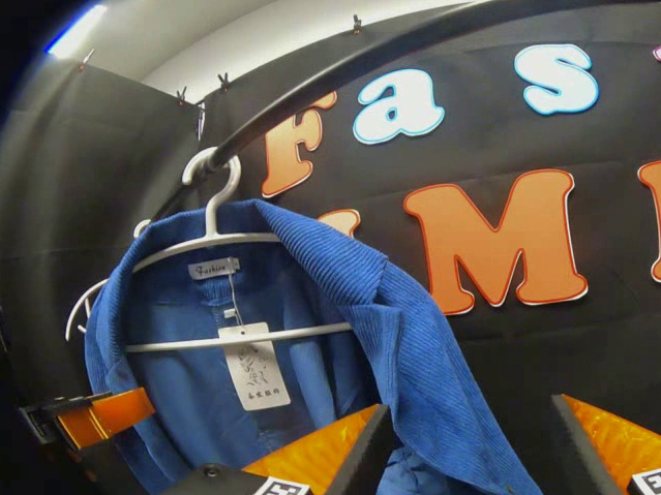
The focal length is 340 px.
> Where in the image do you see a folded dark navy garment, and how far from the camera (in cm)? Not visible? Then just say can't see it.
can't see it
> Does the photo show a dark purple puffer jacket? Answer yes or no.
no
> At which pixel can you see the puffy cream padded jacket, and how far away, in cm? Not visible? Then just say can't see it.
can't see it
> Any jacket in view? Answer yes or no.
yes
